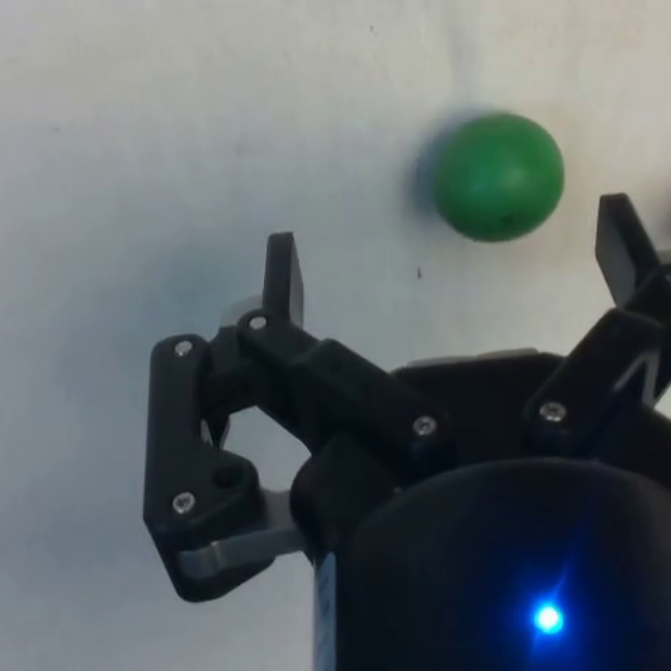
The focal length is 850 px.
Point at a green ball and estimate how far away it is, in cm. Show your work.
Pixel: (499, 171)
Edges: (434, 177), (563, 177)
Size in the image = 563 − 434 = 129 px
Actual size ≈ 4.2 cm
Depth = focal length × actual size ÷ size in the image = 850 × 4.2 ÷ 129 = 27.7 cm
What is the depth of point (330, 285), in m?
0.345
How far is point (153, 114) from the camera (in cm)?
30.2
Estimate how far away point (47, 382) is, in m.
0.368
